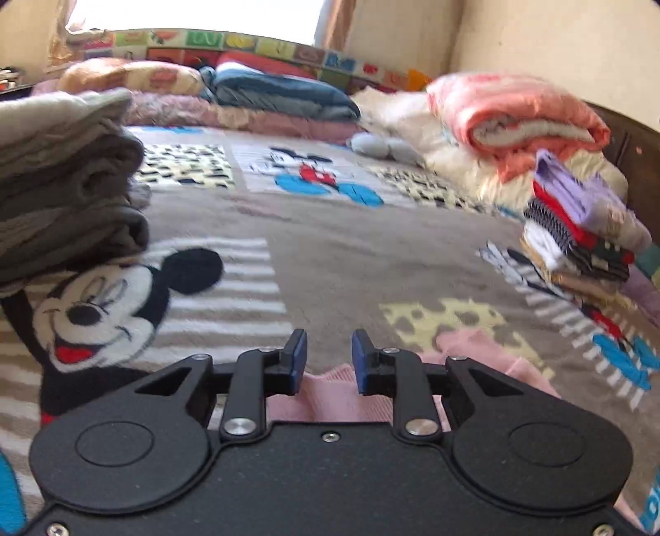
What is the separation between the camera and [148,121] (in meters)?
0.754

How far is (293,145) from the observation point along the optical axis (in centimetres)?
80.6

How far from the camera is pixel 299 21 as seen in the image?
123.5 cm

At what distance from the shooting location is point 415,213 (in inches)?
19.81

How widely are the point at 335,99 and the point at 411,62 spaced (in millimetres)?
848

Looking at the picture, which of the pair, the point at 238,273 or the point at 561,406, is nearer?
the point at 561,406

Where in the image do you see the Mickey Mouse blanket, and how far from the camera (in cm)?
(330, 248), 32.1 cm

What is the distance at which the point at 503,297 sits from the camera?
0.325 m

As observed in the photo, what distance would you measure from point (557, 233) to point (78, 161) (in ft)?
2.054

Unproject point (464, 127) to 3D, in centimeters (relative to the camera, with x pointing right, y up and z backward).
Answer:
(37.3, 38.6, -74.5)

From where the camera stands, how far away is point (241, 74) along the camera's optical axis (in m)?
0.865

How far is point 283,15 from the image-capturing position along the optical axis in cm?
118.3

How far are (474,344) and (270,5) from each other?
5.612 ft

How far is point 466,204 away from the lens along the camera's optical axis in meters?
0.672

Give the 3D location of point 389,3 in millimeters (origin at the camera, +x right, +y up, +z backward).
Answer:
(320, 1443, -1216)

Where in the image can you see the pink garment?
(330, 396)

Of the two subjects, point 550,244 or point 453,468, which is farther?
point 550,244

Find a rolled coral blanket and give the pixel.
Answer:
(516,120)

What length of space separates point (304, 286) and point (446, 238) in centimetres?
27.4

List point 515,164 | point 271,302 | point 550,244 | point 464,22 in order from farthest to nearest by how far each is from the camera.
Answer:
point 464,22, point 515,164, point 550,244, point 271,302
